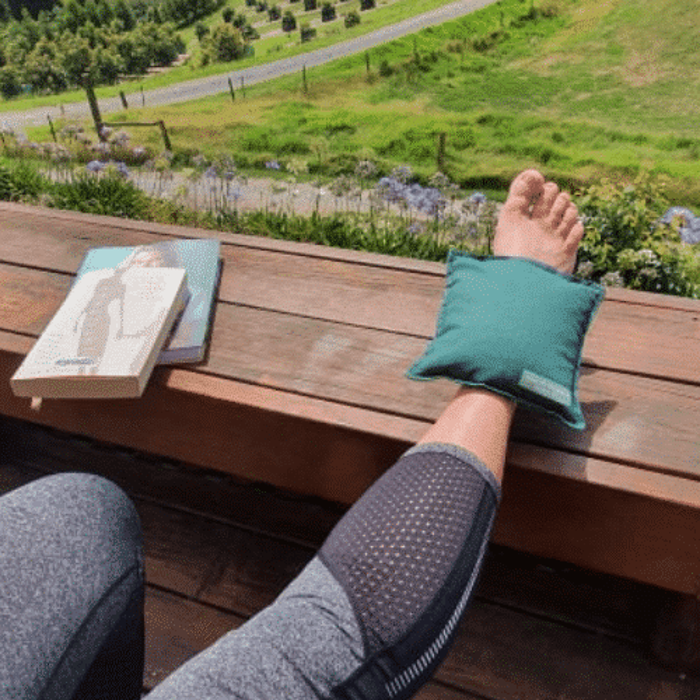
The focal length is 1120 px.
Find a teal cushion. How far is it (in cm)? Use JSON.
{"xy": [513, 332], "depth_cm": 112.8}
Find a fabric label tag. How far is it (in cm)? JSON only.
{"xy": [545, 388], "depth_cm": 111.8}
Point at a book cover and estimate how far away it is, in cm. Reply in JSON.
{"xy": [104, 335], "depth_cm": 126.0}
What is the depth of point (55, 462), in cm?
170.0
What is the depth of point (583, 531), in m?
1.17
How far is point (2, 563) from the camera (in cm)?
94.5
